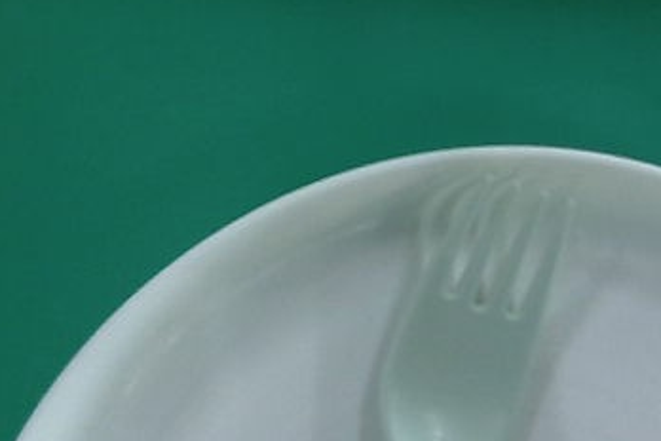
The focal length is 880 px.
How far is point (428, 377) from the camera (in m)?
0.16
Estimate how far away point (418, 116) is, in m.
0.17
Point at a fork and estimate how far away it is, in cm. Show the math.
Pixel: (453, 373)
Edges: (379, 372), (517, 408)
Size in pixels = √((517 − 379)² + (408 − 372)²) = 143 px
Real size ≈ 2.6 cm
Depth = focal length × real size / size in pixels = 880 × 2.6 / 143 = 16.0 cm
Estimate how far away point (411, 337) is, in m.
0.16
